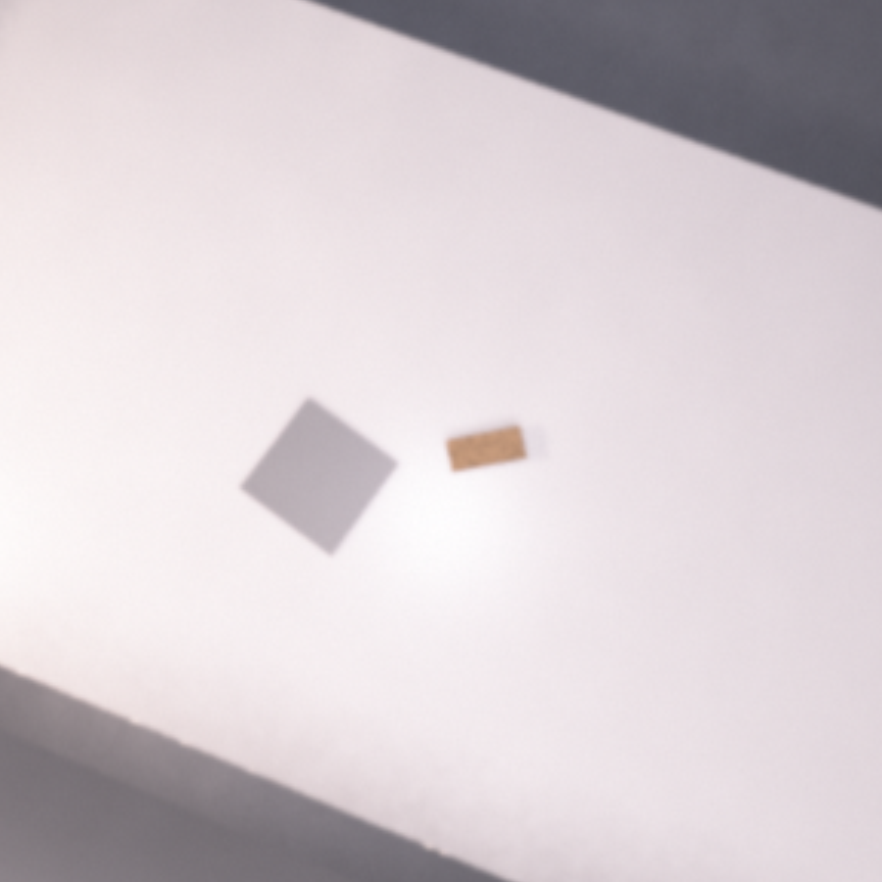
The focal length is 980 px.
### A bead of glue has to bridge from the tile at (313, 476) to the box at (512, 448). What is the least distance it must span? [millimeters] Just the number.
37

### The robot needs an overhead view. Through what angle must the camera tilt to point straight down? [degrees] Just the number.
8

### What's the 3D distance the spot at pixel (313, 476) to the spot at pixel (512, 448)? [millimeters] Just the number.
153

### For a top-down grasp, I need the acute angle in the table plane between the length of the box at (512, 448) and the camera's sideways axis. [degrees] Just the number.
11

